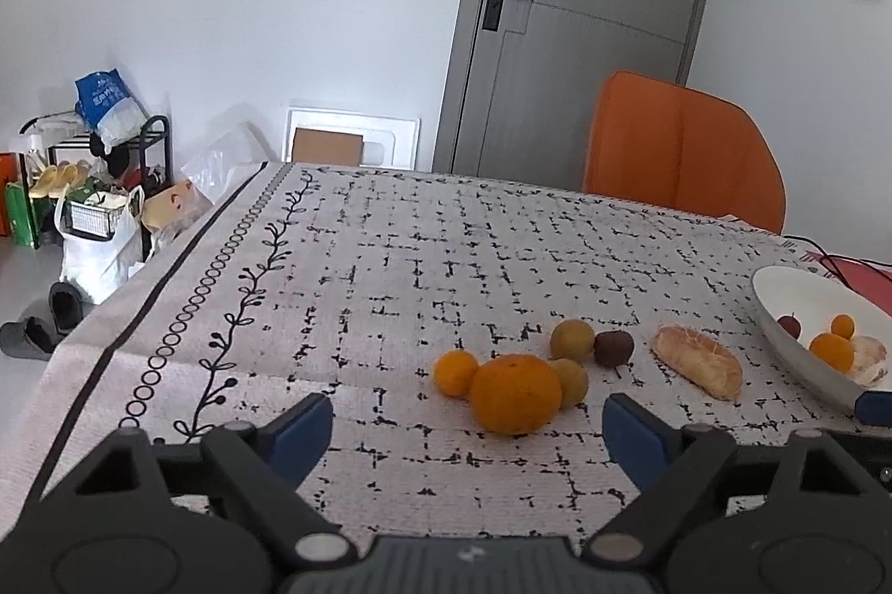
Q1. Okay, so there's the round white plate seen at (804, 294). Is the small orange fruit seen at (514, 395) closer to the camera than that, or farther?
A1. closer

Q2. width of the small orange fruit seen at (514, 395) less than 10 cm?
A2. Yes

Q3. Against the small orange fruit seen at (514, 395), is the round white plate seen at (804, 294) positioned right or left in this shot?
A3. right

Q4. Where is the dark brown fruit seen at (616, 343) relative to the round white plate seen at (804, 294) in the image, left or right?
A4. left

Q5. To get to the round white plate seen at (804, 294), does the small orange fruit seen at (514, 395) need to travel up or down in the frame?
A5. up

